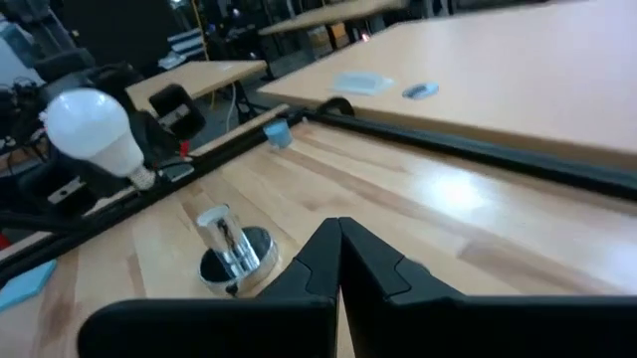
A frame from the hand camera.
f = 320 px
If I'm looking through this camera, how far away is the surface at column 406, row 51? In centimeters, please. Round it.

Its depth is about 98 cm.

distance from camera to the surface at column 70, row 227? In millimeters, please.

It's roughly 574 mm from the lens.

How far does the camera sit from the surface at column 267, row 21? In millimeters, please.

The surface at column 267, row 21 sits about 4005 mm away.

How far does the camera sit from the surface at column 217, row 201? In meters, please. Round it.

The surface at column 217, row 201 sits about 0.56 m away.

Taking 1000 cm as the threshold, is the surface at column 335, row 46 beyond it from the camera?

nope

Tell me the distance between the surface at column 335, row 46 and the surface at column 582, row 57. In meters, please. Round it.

About 4.38 m.

